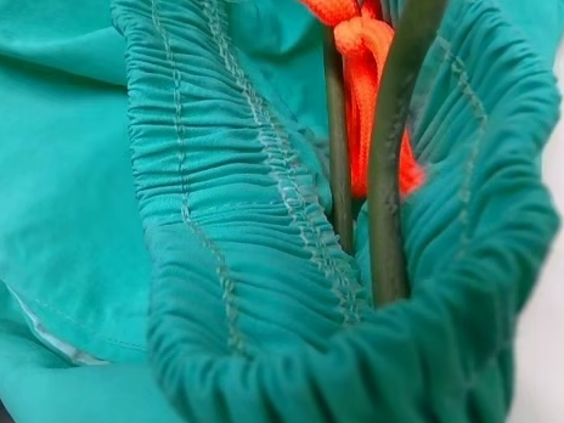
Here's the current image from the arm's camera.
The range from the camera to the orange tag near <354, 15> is 4 in.
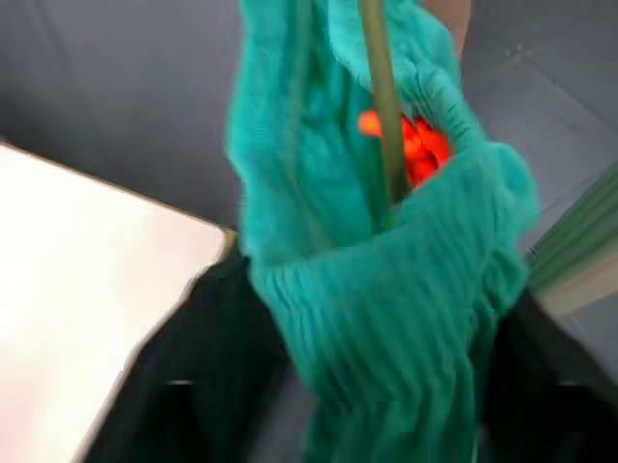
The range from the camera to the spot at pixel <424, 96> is 3 in.
